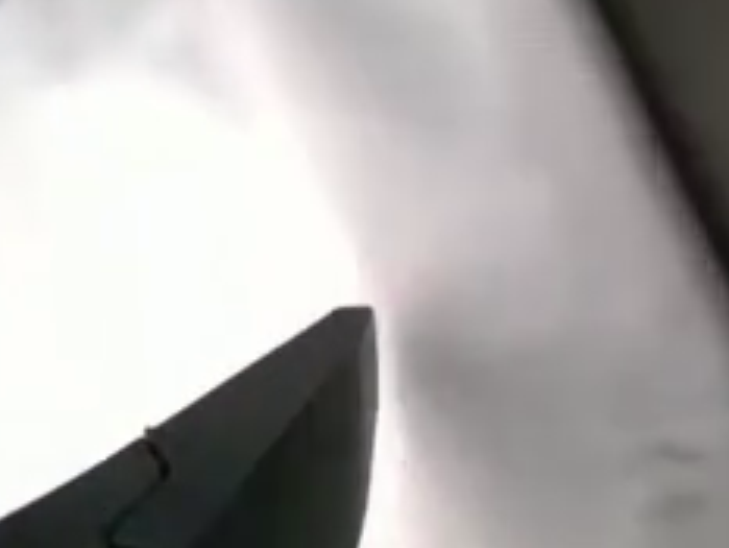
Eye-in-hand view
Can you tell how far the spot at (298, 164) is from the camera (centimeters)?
approximately 14.6cm
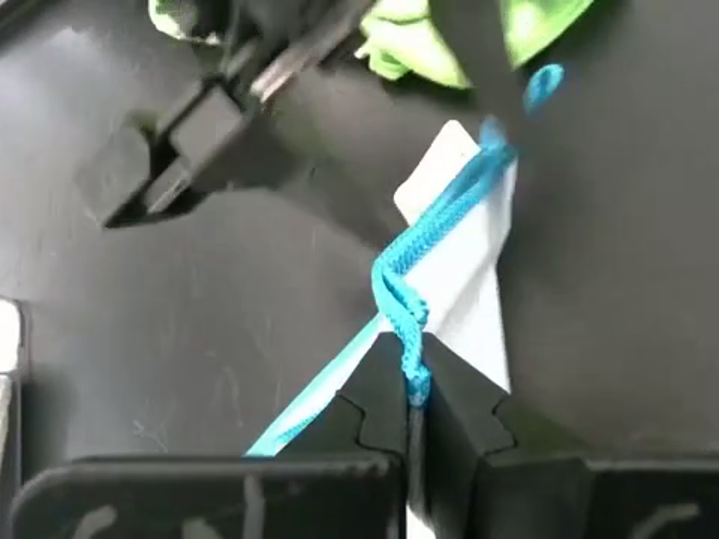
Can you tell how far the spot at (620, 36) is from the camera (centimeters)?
approximately 22.7cm
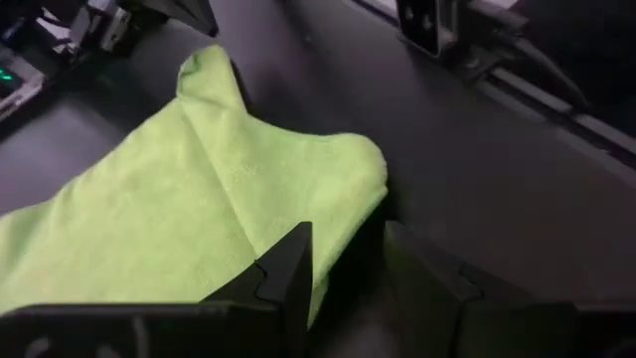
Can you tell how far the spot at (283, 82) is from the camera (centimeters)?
approximately 26.4cm
